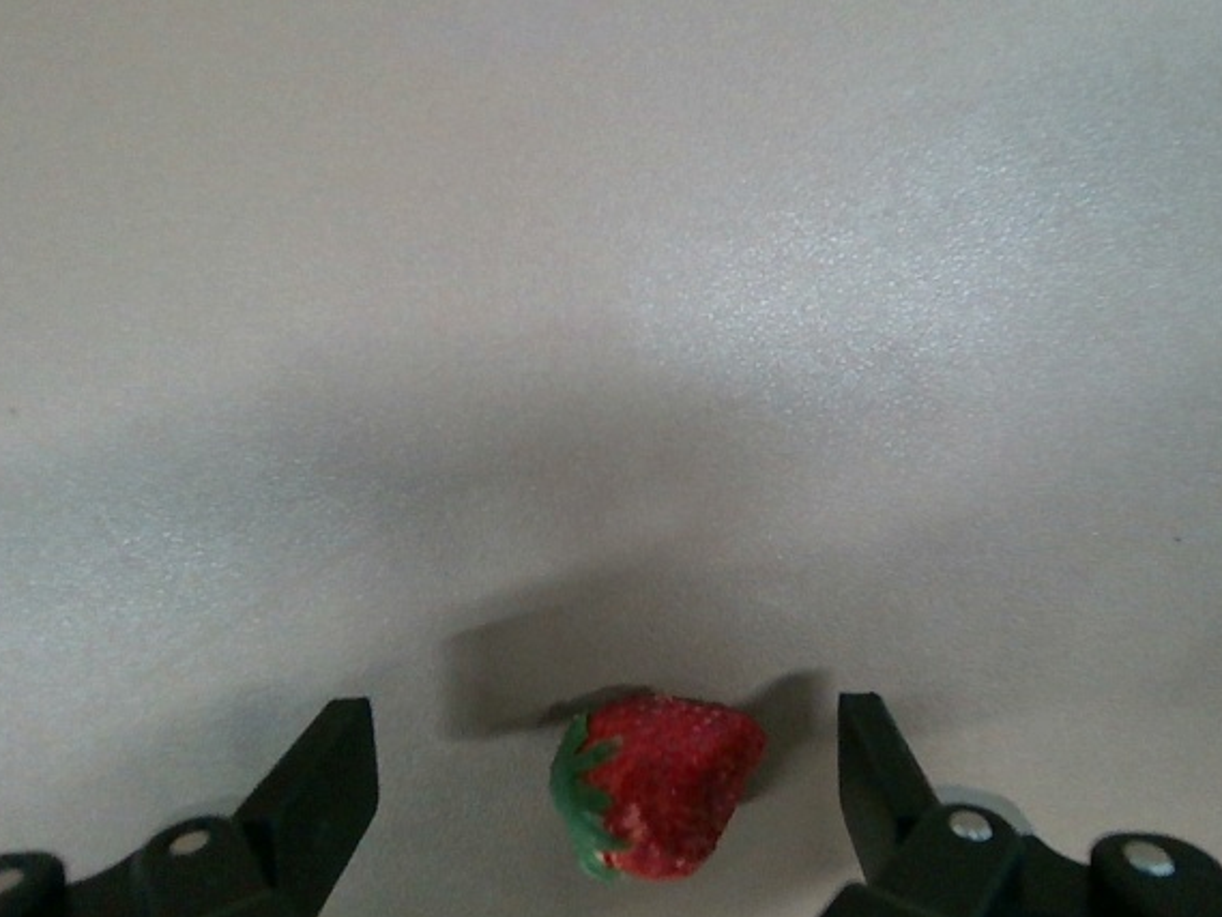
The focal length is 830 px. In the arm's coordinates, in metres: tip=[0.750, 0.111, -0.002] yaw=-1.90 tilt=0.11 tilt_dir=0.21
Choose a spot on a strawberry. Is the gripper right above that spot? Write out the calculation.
Strawberry: at (649, 767)
Where the gripper would land: (607, 713)
Gap right in the picture ~ 0.010 m
Gap up in the picture ~ -0.001 m
Picture right, in the arm's axes = (cos(yaw), sin(yaw)) = (cos(-1.90), sin(-1.90)) = (-0.323, -0.946)
Picture up, in the arm's axes = (-sin(yaw), cos(yaw)) = (0.946, -0.323)
Move = gap right * picture right + gap up * picture up = 0.010 * (-0.323, -0.946) + (-0.001) * (0.946, -0.323) = (-0.004, -0.009) m
Goal = tip + move = (0.750, 0.111) + (-0.004, -0.009) = (0.746, 0.102) m
Distance to move = sqrt((-0.004)**2 + (-0.009)**2) = 0.010 m
Lined up (within 0.02 m)? 0.010 < 0.02, so yes
